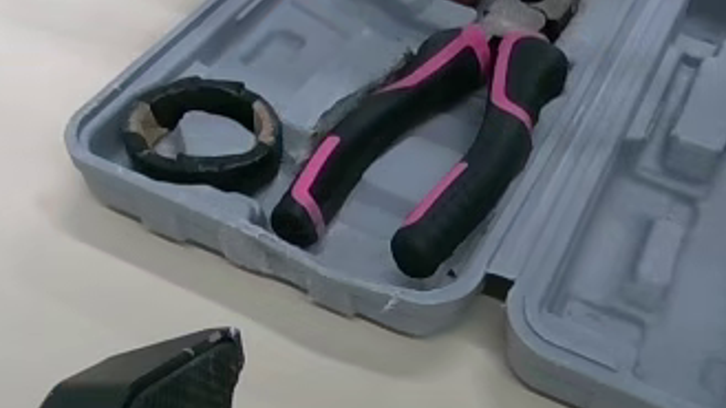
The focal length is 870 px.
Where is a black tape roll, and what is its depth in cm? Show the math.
Location: (239, 173)
Opposite edges: (126, 120), (281, 144)
Size in the image = sqrt((281 - 126)^2 + (144 - 120)^2) = 157 px
True size: about 4.4 cm
Distance = focal length * true size / size in the image = 870 * 4.4 / 157 = 24.4 cm
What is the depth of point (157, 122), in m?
0.25
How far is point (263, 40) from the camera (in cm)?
28.4
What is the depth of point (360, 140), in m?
0.24
